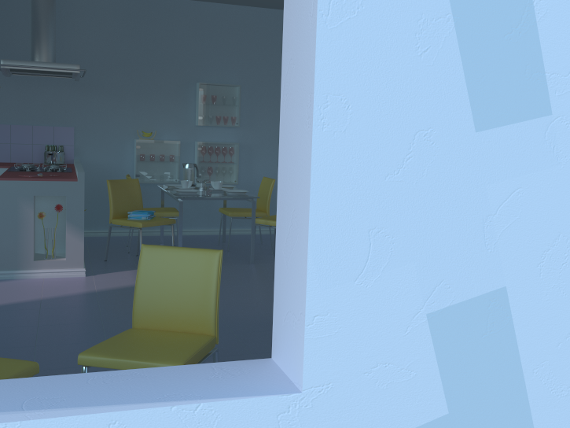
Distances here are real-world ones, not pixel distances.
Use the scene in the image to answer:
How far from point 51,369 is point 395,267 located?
2.59 meters

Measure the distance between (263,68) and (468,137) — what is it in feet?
21.6

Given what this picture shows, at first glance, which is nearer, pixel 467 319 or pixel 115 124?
pixel 467 319

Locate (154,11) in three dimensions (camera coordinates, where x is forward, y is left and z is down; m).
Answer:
(7.28, 1.35, -2.10)

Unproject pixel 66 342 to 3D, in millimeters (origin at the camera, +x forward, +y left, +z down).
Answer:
(3845, 1170, 689)

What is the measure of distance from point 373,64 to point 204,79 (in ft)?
21.2

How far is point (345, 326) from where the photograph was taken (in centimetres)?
128

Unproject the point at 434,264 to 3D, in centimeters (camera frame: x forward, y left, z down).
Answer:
(132, -29, 10)

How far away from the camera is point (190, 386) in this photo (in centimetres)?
130

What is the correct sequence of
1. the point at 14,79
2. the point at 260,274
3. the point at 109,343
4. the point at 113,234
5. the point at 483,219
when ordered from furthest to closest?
the point at 113,234, the point at 14,79, the point at 260,274, the point at 109,343, the point at 483,219

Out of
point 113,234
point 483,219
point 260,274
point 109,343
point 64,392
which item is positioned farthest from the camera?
point 113,234

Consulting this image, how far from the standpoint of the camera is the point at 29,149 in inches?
279

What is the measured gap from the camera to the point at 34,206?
5419 millimetres

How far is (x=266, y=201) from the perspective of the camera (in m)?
6.88

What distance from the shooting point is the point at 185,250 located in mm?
2846

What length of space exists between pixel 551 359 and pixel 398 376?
14.0 inches

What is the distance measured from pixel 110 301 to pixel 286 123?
3648mm

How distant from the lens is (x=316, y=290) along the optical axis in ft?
4.13

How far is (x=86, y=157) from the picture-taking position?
286 inches

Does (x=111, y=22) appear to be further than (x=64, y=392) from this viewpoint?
Yes

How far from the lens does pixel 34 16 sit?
5955mm

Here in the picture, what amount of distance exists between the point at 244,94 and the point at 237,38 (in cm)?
60

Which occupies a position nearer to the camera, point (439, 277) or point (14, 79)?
point (439, 277)
